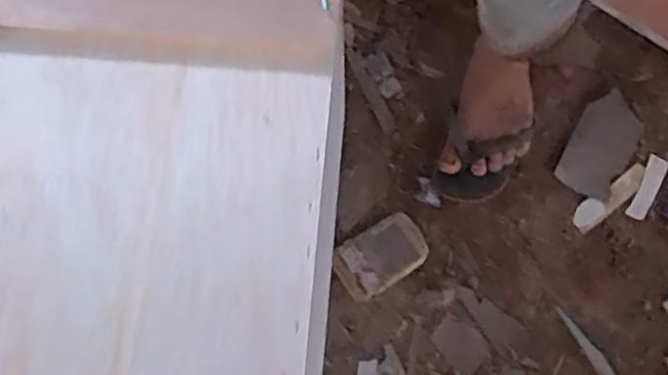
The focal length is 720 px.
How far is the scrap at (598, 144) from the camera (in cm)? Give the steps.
Opposite edges: (621, 93), (568, 188)
Actual size ~ 15.3 cm
Size in the image = sqrt((621 - 568)**2 + (188 - 93)**2) = 109 px
Distance from the camera = focal length * actual size / size in the image = 720 * 15.3 / 109 = 101.1 cm
